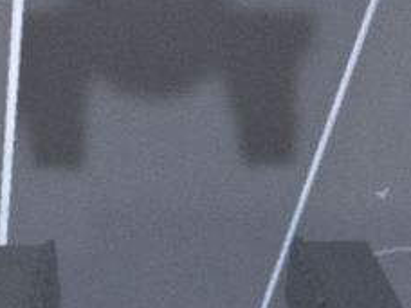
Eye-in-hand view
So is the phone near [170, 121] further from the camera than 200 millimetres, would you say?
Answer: nope
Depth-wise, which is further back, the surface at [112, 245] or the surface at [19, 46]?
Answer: surface at [112, 245]
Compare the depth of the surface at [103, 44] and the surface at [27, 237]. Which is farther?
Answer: surface at [27, 237]
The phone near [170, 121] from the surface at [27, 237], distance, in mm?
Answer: 46
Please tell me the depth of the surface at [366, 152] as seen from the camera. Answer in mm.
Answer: 146
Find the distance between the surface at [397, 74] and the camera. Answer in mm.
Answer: 136
